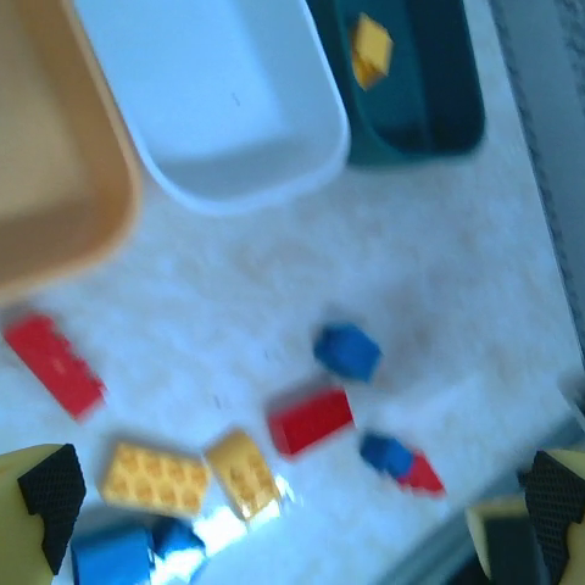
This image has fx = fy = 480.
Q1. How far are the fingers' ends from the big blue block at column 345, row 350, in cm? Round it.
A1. 29 centimeters

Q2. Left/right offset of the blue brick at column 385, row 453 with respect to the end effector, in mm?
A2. 68 millimeters to the right

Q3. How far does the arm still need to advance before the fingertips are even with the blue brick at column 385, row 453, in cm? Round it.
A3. 23 centimeters

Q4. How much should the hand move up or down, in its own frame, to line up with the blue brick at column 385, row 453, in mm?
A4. 217 millimeters down

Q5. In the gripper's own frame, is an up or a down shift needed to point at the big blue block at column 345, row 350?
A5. down

